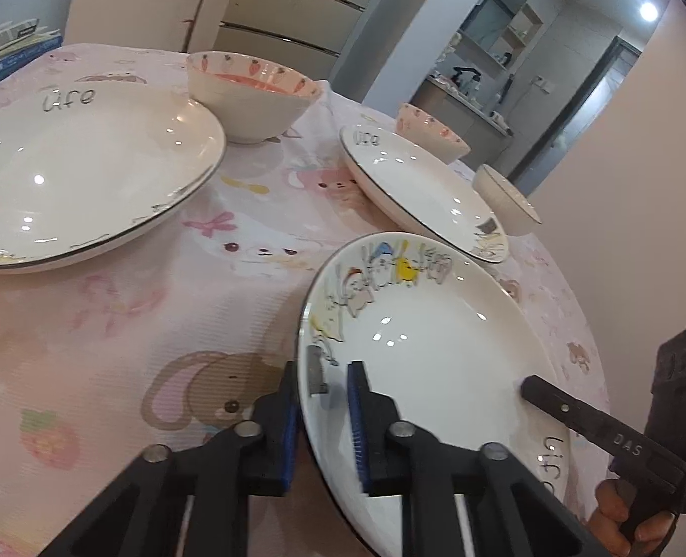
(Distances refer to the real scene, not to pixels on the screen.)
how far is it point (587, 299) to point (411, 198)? 544mm
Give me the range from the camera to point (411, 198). 309mm
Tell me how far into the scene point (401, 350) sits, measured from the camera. 165mm
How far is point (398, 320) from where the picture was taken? 176mm
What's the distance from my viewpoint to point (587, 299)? 526mm
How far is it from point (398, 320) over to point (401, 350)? 19mm
